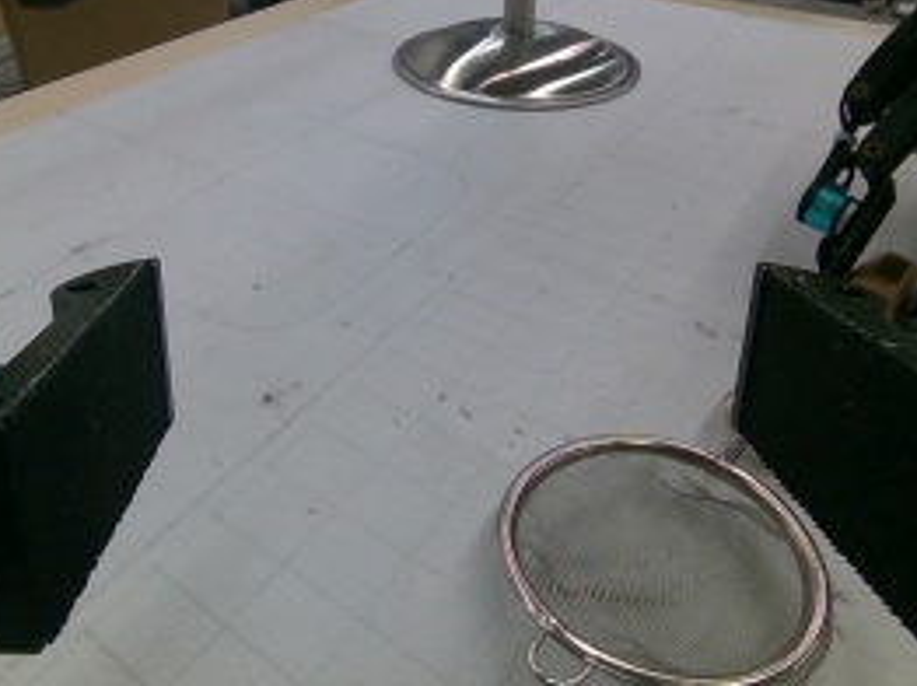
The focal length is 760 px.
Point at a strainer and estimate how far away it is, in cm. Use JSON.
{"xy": [663, 558], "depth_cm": 18.5}
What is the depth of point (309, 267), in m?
0.289
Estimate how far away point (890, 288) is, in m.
0.251
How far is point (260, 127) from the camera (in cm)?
39.6
